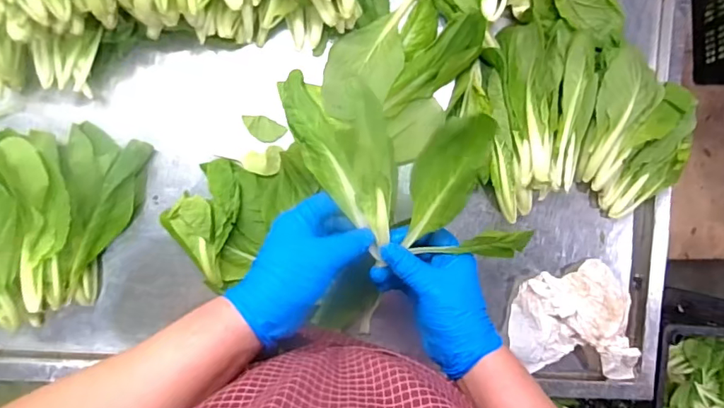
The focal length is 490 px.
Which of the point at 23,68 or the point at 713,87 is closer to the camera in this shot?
the point at 23,68

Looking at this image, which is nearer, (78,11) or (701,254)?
(78,11)

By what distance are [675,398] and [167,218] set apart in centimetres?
84.5

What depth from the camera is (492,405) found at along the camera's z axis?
15.35 inches

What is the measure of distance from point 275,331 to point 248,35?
30.9 cm

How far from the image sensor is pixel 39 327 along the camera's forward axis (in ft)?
1.714

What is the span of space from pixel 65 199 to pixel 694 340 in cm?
94.4

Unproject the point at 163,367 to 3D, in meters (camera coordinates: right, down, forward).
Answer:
(-0.131, 0.109, 0.341)

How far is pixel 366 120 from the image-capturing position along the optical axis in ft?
1.319

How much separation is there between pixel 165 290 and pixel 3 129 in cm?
22.2

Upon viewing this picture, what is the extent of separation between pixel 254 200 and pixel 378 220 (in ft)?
0.510

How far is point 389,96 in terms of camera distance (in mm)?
525

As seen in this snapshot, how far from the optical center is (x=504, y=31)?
0.539m

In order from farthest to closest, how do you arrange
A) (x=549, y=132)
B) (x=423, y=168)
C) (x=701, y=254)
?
1. (x=701, y=254)
2. (x=549, y=132)
3. (x=423, y=168)

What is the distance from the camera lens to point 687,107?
507mm

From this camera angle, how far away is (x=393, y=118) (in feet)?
1.781

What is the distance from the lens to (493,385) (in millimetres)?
393

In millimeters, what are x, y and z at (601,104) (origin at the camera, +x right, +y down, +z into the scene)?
(257, -107, 499)

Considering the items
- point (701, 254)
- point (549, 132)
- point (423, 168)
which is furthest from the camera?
point (701, 254)

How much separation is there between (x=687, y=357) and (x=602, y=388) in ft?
1.350

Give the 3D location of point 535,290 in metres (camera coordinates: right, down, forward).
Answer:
(0.198, 0.097, 0.536)

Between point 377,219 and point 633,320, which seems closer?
point 377,219

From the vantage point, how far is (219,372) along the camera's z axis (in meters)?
0.360
